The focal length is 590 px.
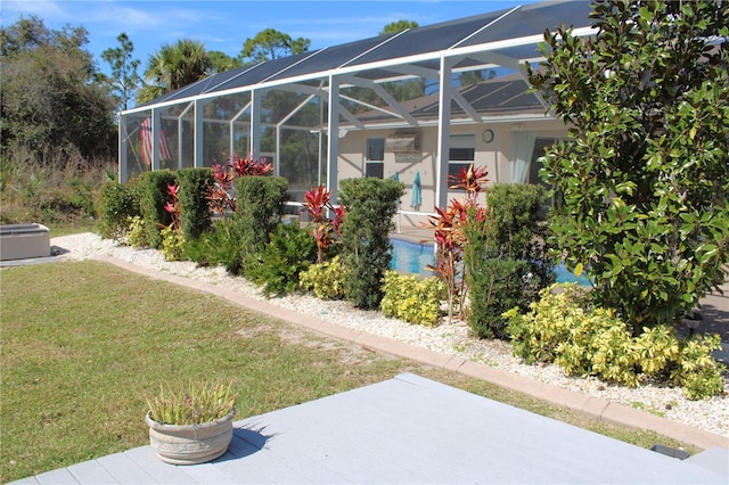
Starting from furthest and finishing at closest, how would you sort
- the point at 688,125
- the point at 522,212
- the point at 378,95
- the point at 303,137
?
the point at 303,137
the point at 378,95
the point at 522,212
the point at 688,125

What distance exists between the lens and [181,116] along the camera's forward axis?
18422 millimetres

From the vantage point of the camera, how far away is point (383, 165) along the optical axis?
761 inches

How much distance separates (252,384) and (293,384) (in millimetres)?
353

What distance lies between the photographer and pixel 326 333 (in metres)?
6.80

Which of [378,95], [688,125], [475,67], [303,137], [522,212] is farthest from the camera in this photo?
[303,137]

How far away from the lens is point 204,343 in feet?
21.0

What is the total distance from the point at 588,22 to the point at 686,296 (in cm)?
495

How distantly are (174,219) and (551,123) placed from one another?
9.35m

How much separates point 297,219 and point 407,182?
9.29 meters

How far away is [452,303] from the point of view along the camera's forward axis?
6781 millimetres

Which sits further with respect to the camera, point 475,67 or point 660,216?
point 475,67

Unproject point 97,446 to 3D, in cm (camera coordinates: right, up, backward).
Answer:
(-178, -137, -397)

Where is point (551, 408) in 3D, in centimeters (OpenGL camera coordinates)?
(146, -129, -462)

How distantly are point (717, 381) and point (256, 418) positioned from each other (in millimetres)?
3497

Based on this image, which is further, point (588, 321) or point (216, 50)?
point (216, 50)

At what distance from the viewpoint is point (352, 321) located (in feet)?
23.2

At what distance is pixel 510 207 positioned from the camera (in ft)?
19.2

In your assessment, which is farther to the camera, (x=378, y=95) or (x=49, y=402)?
(x=378, y=95)

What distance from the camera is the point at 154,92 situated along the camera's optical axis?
89.7ft

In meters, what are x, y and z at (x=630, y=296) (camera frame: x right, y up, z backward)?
(2.26, -0.46, -5.05)

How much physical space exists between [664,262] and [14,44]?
33.4 meters

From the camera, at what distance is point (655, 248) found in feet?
15.1
